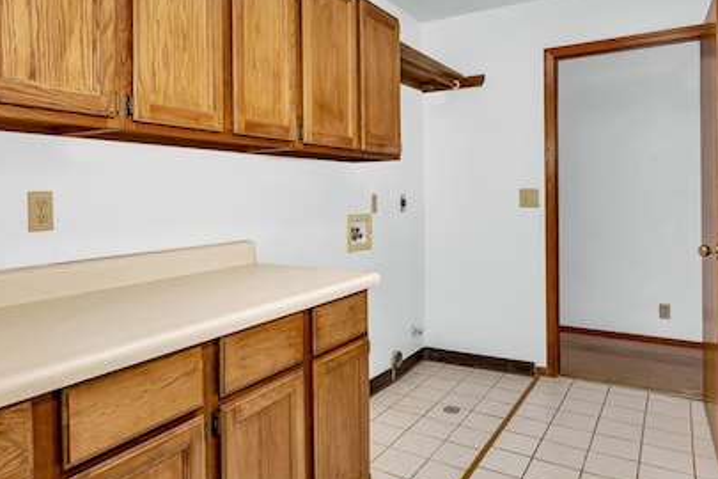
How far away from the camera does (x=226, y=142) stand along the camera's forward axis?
176cm

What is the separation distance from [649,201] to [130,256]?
12.6 ft

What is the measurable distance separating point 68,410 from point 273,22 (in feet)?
4.66

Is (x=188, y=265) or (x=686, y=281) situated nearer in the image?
(x=188, y=265)

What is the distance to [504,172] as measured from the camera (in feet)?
11.5

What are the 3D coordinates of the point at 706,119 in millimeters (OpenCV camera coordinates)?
(1644, -576, 2580)

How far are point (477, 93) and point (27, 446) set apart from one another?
128 inches

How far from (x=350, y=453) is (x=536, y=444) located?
3.74 ft

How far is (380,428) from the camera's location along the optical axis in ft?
9.14

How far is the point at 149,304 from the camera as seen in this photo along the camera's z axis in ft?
4.77

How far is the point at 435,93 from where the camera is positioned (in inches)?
146

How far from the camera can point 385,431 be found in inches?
108

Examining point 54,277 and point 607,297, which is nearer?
point 54,277

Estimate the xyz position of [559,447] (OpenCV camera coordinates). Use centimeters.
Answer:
(92, 95, 260)

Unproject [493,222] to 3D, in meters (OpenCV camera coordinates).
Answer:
(0.88, -0.12, 3.58)

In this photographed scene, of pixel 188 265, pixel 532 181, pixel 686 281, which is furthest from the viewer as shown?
pixel 686 281

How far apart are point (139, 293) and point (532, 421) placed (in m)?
2.16

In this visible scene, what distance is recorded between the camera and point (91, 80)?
1306 millimetres

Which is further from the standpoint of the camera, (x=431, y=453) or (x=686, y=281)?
(x=686, y=281)

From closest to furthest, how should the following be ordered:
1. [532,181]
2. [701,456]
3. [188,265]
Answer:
[188,265] < [701,456] < [532,181]

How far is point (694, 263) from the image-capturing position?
405 cm

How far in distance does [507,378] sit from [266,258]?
192 cm

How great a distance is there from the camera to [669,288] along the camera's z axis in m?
4.13
